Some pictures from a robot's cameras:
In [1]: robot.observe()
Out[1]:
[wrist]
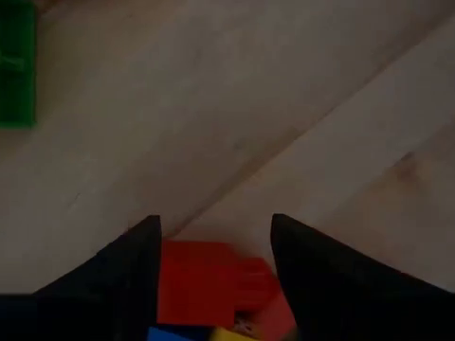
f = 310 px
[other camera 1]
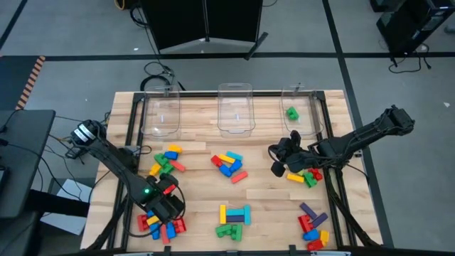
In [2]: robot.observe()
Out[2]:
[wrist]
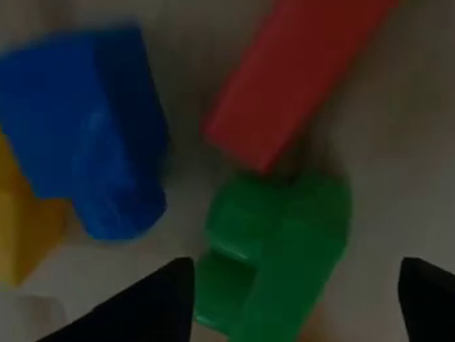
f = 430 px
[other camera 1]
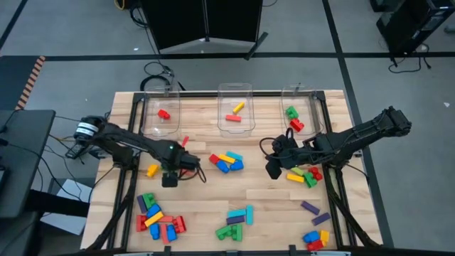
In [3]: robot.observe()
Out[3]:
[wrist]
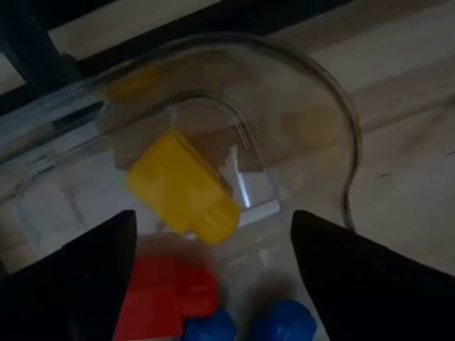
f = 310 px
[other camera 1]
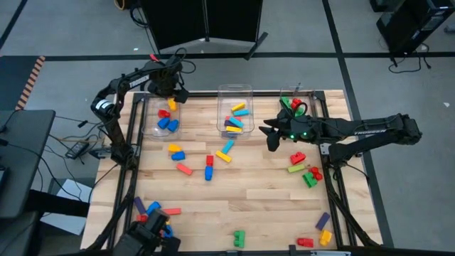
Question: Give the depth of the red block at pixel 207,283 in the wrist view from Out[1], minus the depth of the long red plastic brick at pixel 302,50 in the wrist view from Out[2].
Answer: 3.9 cm

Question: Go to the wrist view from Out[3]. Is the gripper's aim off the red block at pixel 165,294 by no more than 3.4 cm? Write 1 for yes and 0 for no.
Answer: 0

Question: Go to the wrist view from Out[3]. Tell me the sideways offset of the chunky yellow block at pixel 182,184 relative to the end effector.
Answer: left 1.4 cm

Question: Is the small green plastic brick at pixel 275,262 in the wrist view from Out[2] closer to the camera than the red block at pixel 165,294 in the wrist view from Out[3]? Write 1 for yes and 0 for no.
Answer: 1

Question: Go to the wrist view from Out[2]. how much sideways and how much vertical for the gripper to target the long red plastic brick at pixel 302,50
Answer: left 0.0 cm, then up 5.6 cm

